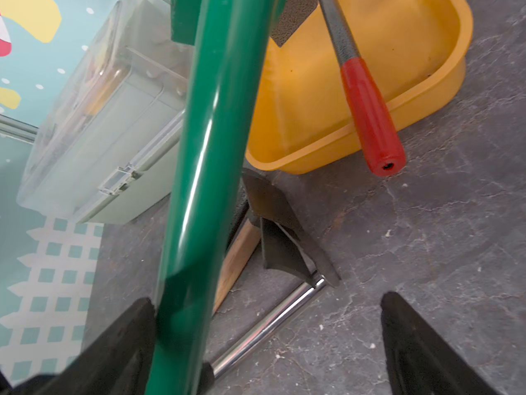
How far away along the pointing direction is the red handle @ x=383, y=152 from the gripper fingertips in centimeters? Roughly is fine. Reply in plain English. In the gripper's forward direction, the gap from the tips to the red handle measures 12 cm.
how much do we translate the arm in the plane normal to the approach direction to target the red handle
Use centimeters. Roughly is fine. Reply in plain English. For the TCP to aim directly at the red handle, the required in-plane correction is 8 cm right and 1 cm up.
